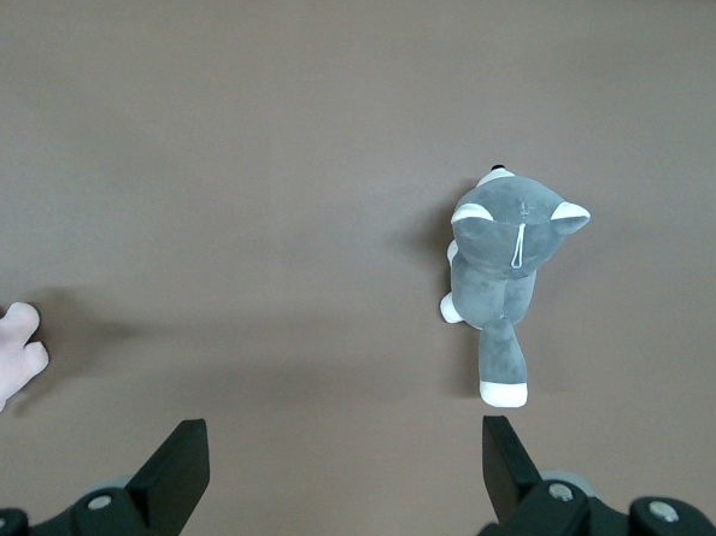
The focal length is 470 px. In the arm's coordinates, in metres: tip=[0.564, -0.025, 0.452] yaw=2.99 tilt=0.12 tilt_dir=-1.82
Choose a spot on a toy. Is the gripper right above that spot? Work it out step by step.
Toy: at (511, 222)
Where the gripper would land: (361, 302)
Gap right in the image: about 0.153 m
Gap up in the image: about 0.093 m
Image right, in the arm's axes = (cos(yaw), sin(yaw)) = (cos(2.99), sin(2.99)) = (-0.989, 0.151)
Image up, in the arm's axes = (-sin(yaw), cos(yaw)) = (-0.151, -0.989)
Move = gap right * image right + gap up * image up = 0.153 * (-0.989, 0.151) + 0.093 * (-0.151, -0.989) = (-0.165, -0.069) m
Target = tip + move = (0.564, -0.025) + (-0.165, -0.069) = (0.399, -0.094) m
Distance to move = sqrt((-0.165)^2 + (-0.069)^2) = 0.179 m
Lined up (within 0.02 m)? 0.179 >= 0.02, so no
